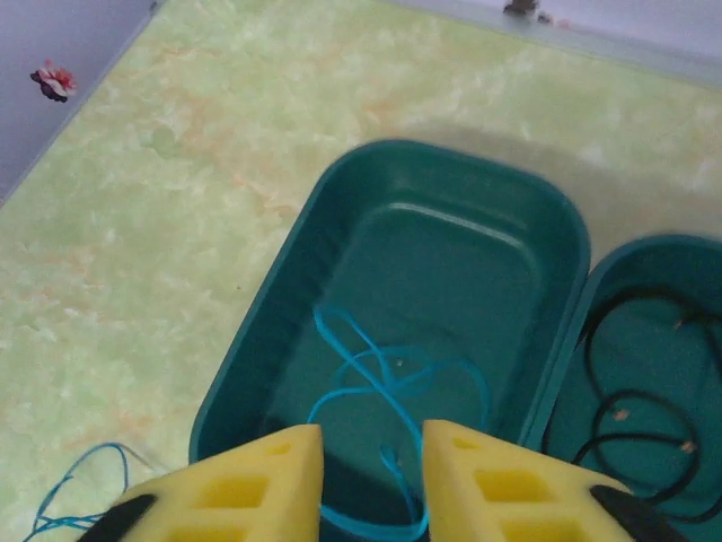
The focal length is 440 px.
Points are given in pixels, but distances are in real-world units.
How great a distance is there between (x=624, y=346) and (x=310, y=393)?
0.657 ft

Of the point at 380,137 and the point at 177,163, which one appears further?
the point at 177,163

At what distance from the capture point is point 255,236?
349mm

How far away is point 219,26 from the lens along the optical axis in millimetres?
437

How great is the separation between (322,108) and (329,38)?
0.08m

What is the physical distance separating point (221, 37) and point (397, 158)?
27.3 centimetres

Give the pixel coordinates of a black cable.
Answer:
(637, 424)

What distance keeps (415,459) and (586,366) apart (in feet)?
0.39

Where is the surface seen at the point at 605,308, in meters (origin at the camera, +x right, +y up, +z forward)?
(0.148, -0.023, 0.269)

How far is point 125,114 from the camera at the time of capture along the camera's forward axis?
16.64 inches

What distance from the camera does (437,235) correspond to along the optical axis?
12.31 inches

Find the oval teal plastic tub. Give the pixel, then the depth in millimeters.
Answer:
(451, 250), 307 millimeters

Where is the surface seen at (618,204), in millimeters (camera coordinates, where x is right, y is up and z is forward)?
(175, 46, 300)

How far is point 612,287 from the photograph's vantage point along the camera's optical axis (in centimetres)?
26.3

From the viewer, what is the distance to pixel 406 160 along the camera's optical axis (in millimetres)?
280

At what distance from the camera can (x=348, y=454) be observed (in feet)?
0.92

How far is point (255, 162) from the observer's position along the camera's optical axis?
1.223 feet

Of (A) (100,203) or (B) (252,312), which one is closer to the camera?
(B) (252,312)

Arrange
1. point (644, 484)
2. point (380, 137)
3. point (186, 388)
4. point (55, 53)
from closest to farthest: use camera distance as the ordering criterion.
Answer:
point (644, 484), point (186, 388), point (380, 137), point (55, 53)
